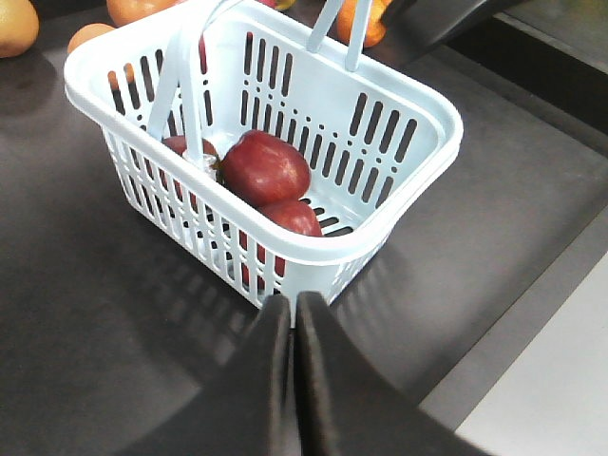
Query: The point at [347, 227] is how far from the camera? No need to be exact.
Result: 46 centimetres
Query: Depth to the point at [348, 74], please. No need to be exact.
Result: 40 centimetres
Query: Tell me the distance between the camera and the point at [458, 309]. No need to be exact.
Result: 42 centimetres
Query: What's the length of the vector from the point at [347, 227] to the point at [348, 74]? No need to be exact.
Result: 15 centimetres
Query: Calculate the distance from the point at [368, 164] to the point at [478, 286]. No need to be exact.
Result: 15 centimetres
